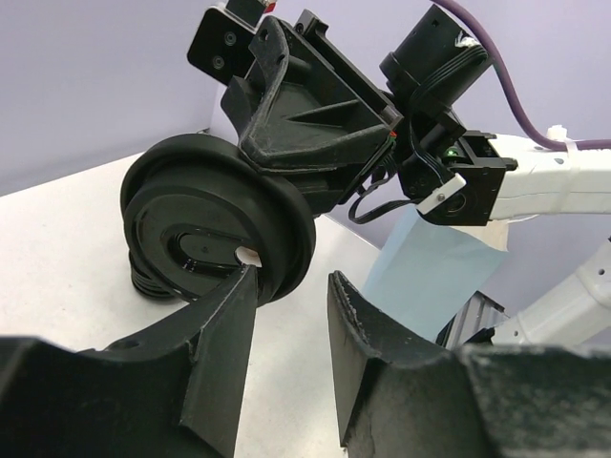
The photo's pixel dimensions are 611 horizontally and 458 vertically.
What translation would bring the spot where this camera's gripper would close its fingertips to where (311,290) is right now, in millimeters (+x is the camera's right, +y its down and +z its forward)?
(19, 83, 507)

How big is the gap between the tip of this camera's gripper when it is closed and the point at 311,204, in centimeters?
5.7

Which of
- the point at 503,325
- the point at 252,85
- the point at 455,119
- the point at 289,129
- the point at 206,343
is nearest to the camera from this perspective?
the point at 206,343

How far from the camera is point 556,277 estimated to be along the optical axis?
70.9 cm

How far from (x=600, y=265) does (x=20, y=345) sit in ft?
1.636

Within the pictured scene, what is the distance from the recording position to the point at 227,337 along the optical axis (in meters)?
0.094

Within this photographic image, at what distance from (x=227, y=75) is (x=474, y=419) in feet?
0.870

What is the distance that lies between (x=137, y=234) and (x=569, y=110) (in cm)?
65.2

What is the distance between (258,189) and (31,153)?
66.1cm

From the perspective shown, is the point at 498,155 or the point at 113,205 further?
the point at 113,205

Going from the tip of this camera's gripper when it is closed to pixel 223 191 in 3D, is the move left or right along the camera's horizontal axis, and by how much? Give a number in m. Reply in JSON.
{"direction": "left", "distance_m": 0.025}

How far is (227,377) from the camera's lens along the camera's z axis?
0.095 metres

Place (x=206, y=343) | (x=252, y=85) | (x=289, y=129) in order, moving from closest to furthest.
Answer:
(x=206, y=343)
(x=289, y=129)
(x=252, y=85)

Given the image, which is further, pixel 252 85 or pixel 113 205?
pixel 113 205

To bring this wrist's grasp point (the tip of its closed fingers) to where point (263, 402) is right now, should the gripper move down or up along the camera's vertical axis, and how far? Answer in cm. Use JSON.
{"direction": "down", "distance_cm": 20.1}

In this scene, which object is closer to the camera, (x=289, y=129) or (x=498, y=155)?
(x=289, y=129)

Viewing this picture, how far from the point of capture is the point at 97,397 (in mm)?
43

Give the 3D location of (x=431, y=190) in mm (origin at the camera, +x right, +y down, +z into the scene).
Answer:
(101, -34, 295)

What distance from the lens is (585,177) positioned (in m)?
0.293

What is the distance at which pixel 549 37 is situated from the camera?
538 millimetres

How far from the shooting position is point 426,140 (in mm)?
295

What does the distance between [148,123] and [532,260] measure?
0.833 metres

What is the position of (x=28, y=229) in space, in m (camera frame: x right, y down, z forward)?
(-0.412, -0.006, 0.555)

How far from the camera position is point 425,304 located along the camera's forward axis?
0.511 metres

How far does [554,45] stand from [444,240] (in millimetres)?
356

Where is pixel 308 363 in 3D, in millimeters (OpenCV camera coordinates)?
(8, 189, 545)

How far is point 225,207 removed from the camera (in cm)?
14.2
